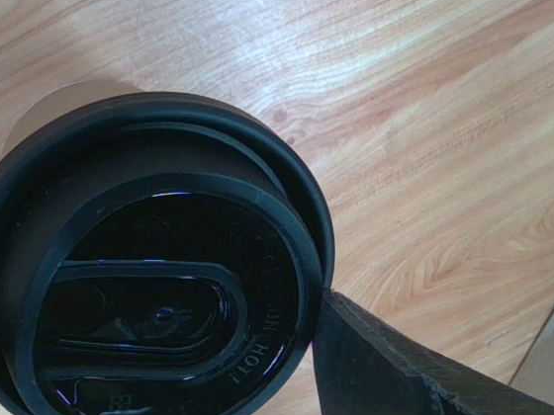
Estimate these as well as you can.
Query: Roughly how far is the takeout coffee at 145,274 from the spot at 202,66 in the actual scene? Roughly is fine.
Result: 12 cm
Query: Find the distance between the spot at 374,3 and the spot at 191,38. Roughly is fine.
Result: 7 cm
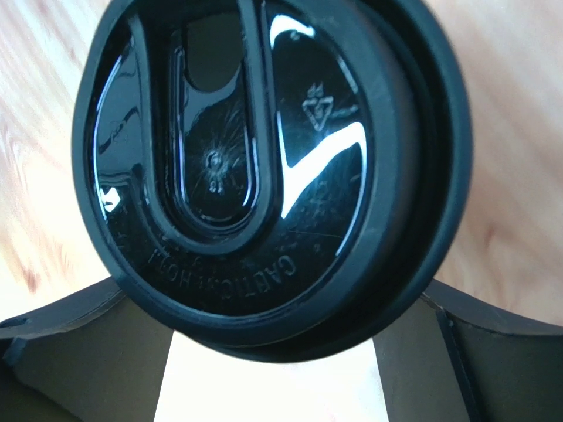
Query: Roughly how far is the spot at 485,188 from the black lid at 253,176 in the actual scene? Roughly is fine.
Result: 11 cm
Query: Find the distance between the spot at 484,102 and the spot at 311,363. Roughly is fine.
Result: 13 cm
